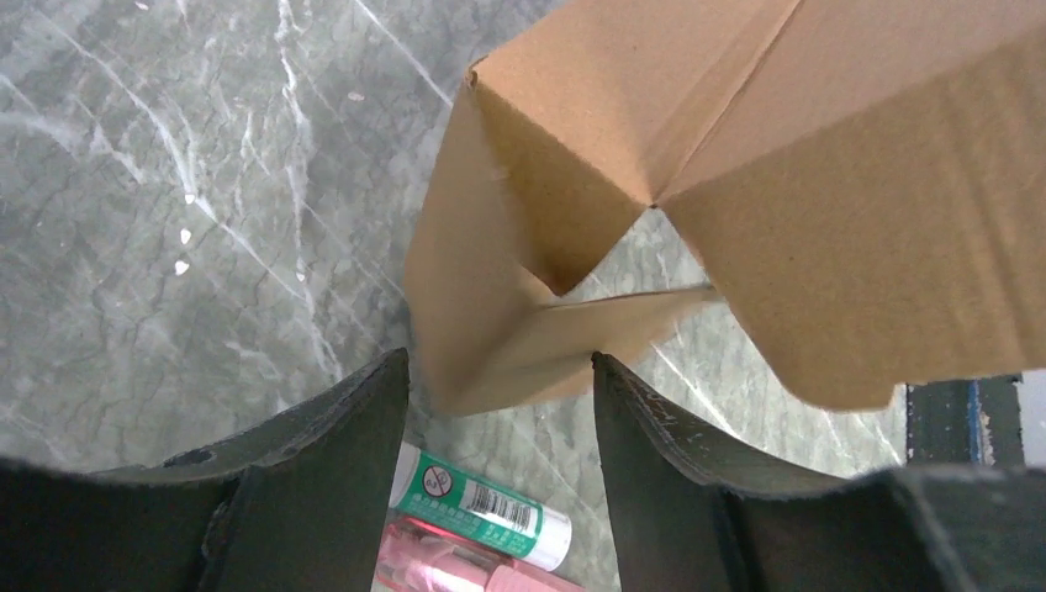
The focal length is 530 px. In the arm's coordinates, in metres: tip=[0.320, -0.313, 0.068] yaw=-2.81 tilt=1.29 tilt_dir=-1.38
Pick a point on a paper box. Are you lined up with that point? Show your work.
Paper box: pixel (791, 185)
Where the gripper would land, going straight down: (476, 375)
Gap right in the image ≈ 0.017 m
Gap up in the image ≈ 0.013 m
Image right, in the arm's axes = (cos(yaw), sin(yaw)) = (cos(-2.81), sin(-2.81)) = (-0.946, -0.326)
Image up, in the arm's axes = (-sin(yaw), cos(yaw)) = (0.326, -0.946)
Move = gap right × image right + gap up × image up = 0.017 × (-0.946, -0.326) + 0.013 × (0.326, -0.946) = (-0.012, -0.018) m
Target = tip + move = (0.320, -0.313) + (-0.012, -0.018) = (0.308, -0.331) m
Length of the move = √((-0.012)² + (-0.018)²) = 0.022 m
Lined up (within 0.02 m)? 0.022 ≥ 0.02, so no
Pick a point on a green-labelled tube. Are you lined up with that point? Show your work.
Green-labelled tube: pixel (485, 502)
Where the gripper would land, going straight down: (476, 375)
Gap right in the image ≈ 0.009 m
Gap up in the image ≈ -0.037 m
Image right, in the arm's axes = (cos(yaw), sin(yaw)) = (cos(-2.81), sin(-2.81)) = (-0.946, -0.326)
Image up, in the arm's axes = (-sin(yaw), cos(yaw)) = (0.326, -0.946)
Move = gap right × image right + gap up × image up = 0.009 × (-0.946, -0.326) + (-0.037) × (0.326, -0.946) = (-0.021, 0.032) m
Target = tip + move = (0.320, -0.313) + (-0.021, 0.032) = (0.299, -0.281) m
Length of the move = √((-0.021)² + 0.032²) = 0.038 m
Lined up (within 0.02 m)? 0.038 ≥ 0.02, so no
